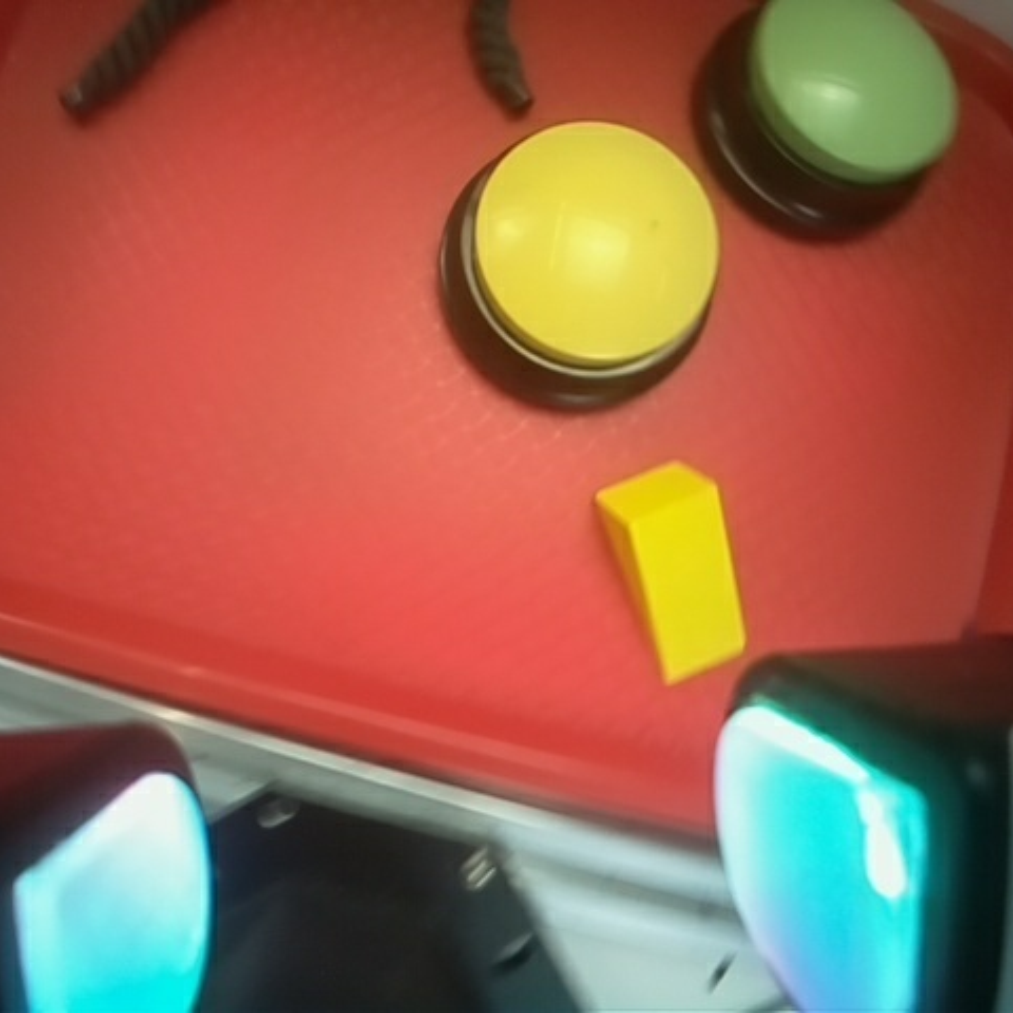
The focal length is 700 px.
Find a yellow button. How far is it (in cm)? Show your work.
Location: (596, 237)
Endpoints: (596, 123), (596, 366)
Span in pixels = 366 - 123 = 243 px
True span ≈ 7.1 cm
Distance from the camera = focal length * true span / span in pixels = 700 * 7.1 / 243 = 20.5 cm
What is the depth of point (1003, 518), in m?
0.23
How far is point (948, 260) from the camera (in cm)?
23.9
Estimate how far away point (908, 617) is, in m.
0.23
